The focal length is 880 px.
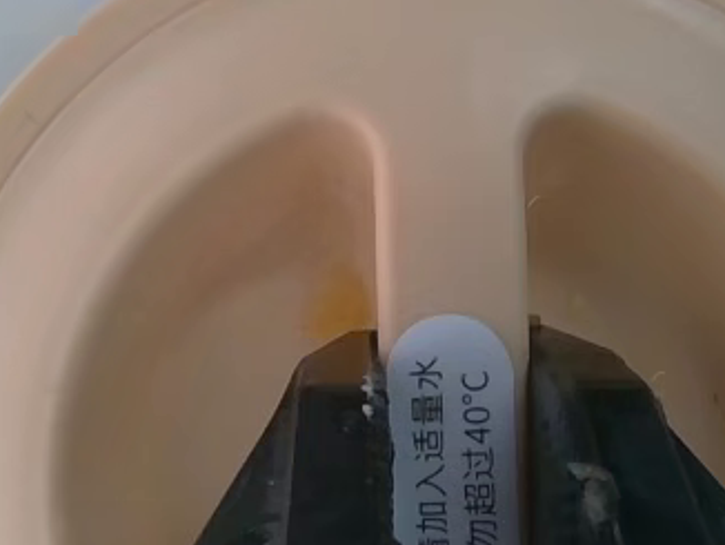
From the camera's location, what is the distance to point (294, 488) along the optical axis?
0.068m

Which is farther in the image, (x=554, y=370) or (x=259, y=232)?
(x=259, y=232)

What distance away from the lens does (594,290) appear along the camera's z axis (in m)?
0.120

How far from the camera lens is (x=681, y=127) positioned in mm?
102

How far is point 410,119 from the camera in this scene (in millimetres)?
99

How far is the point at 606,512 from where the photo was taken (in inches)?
2.60

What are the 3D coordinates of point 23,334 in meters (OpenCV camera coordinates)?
(-0.037, 0.007, 0.095)

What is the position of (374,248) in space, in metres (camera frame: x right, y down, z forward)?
(0.001, -0.003, 0.099)

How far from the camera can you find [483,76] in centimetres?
10.2

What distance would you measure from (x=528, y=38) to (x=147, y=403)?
0.063 metres

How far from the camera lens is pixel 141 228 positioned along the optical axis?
0.098 metres

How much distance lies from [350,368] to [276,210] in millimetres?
30

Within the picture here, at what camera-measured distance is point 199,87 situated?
0.332 feet

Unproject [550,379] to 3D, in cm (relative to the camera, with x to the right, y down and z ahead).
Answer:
(1.8, 1.0, 8.3)

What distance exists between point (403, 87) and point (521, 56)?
0.015 meters

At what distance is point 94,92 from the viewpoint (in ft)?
0.338

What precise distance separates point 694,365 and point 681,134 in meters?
0.030

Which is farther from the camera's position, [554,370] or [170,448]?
[170,448]

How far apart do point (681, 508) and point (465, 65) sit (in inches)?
2.23
